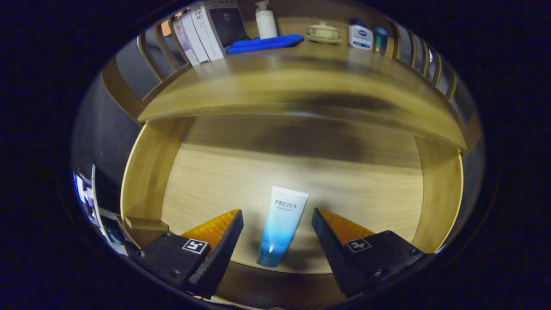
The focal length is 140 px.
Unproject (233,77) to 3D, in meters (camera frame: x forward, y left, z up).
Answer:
(0.139, 0.058, 0.114)

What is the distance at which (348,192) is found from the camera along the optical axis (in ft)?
0.583

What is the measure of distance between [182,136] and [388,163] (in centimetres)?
41.8

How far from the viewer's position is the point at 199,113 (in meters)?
0.125

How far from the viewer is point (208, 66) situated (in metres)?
0.195

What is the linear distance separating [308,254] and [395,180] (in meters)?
0.198

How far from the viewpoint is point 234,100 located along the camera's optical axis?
11.2cm

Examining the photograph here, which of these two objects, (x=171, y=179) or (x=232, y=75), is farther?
(x=171, y=179)

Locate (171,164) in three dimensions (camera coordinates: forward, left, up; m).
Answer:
(0.227, 0.228, -0.020)

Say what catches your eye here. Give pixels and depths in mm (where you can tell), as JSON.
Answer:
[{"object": "white-and-blue tube", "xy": [280, 226]}, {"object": "open drawer", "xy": [207, 172], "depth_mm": 215}]

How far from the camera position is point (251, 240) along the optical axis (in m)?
0.159

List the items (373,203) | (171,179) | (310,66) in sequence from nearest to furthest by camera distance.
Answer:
(310,66)
(373,203)
(171,179)

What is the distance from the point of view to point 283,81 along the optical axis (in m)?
0.117

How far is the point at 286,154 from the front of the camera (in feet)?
0.704

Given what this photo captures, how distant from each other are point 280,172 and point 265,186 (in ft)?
0.105

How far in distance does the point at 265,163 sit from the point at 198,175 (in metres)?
0.125

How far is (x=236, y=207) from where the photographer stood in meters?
0.184

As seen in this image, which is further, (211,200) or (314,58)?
(211,200)
